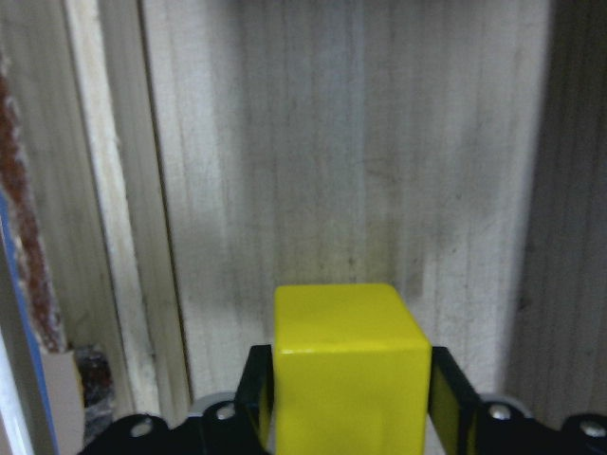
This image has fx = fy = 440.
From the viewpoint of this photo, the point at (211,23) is 15 cm away.
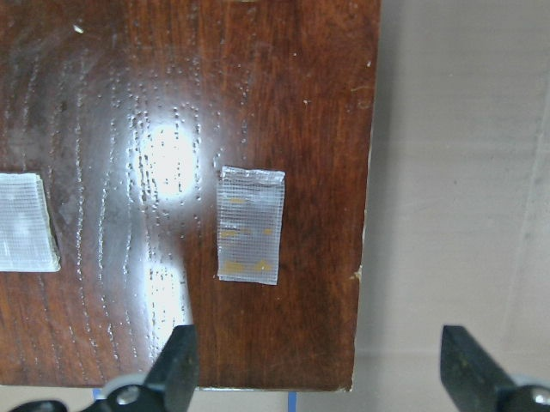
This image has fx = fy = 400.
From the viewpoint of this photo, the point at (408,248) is 42 cm away.
